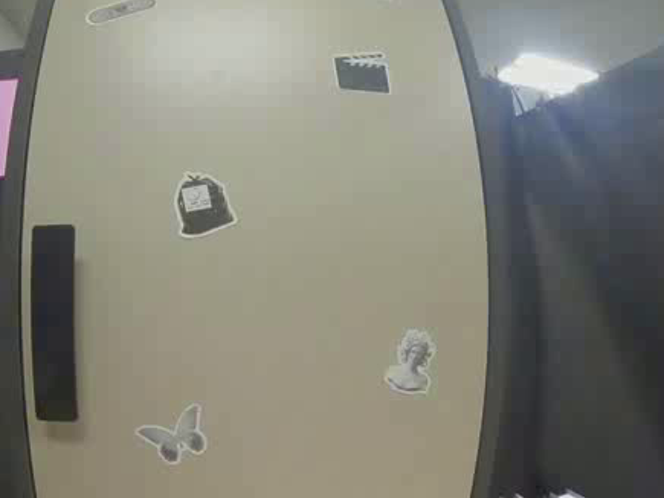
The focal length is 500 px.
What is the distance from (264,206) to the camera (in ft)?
1.138

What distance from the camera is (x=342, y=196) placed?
1.186ft

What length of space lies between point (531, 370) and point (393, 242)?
0.899 metres

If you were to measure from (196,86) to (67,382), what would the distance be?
0.259m

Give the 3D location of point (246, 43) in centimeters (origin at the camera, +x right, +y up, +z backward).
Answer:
(-5.8, 18.9, -36.4)

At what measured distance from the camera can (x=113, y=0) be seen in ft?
1.138

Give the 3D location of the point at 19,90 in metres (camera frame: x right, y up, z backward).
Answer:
(-0.230, 0.154, -0.318)

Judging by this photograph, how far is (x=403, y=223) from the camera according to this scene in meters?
0.370

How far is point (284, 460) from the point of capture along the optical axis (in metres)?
0.328

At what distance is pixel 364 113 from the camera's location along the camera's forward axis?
14.80 inches

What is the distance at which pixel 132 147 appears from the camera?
33.1cm

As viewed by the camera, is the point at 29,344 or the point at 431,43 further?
the point at 431,43

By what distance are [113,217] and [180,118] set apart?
0.317 feet

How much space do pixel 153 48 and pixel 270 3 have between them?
0.108 m

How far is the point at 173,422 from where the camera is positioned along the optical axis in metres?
0.312

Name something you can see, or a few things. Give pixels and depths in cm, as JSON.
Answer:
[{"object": "cabinet", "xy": [258, 300], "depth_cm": 33.7}, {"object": "dark vertical handle", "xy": [54, 323], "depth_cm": 28.1}]
